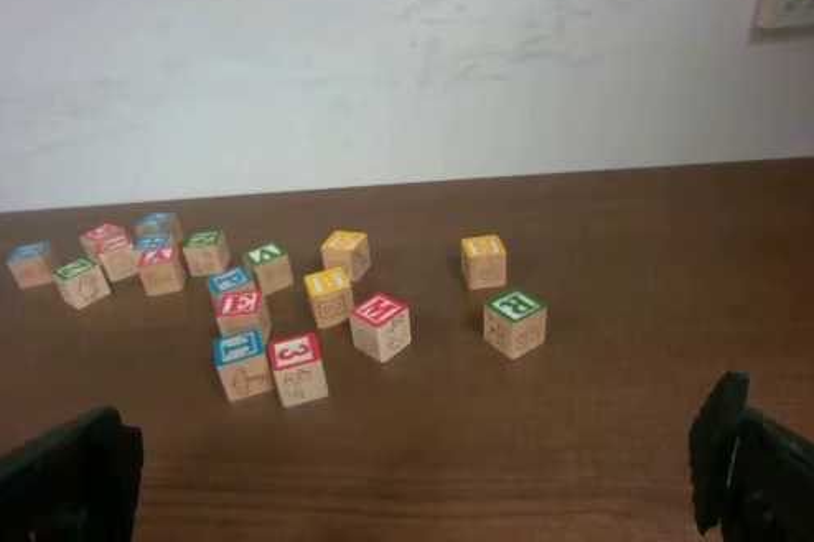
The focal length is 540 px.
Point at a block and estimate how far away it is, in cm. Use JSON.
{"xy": [516, 312], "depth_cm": 34.6}
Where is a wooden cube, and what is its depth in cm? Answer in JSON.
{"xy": [297, 366], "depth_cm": 32.7}
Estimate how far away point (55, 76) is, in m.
0.586
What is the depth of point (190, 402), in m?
0.347
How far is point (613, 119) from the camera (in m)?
0.581
